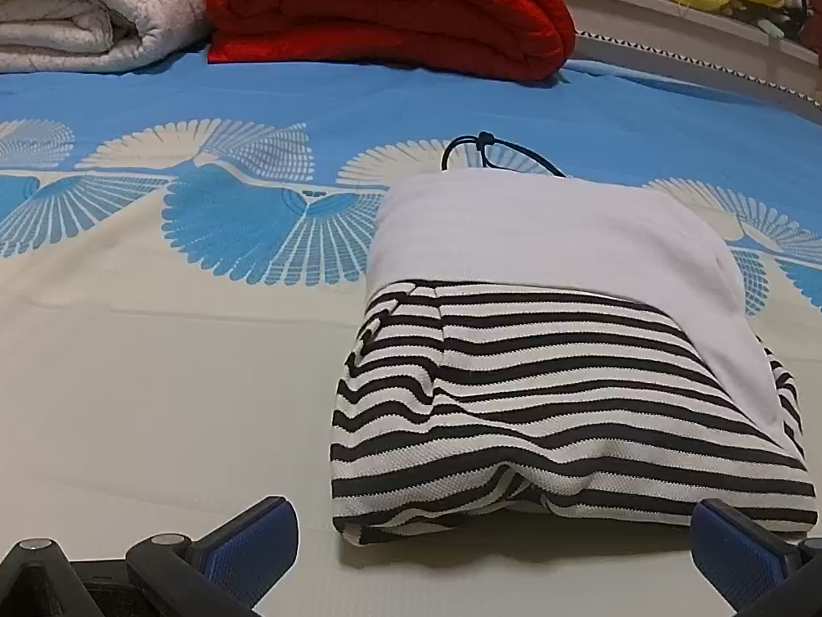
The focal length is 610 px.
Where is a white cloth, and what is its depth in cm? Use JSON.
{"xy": [463, 225], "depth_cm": 36.8}
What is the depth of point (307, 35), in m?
0.811
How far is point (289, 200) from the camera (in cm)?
51.0
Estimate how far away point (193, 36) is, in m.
0.802
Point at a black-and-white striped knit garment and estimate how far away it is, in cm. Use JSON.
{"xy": [481, 398], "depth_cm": 28.1}
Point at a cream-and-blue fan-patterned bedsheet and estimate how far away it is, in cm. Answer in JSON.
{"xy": [113, 281], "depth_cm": 38.2}
